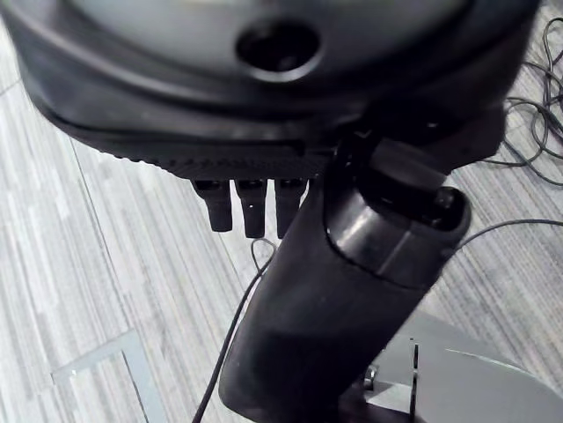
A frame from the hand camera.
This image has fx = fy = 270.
<question>Give me the range from the camera to the point at (450, 184).</question>
<answer>57.6 cm</answer>
<question>Who is nearer to the camera, the point at (348, 310) or the point at (459, 303)?</question>
<answer>the point at (348, 310)</answer>
<question>What is the depth value of the point at (62, 397)?</question>
<answer>75.7 cm</answer>
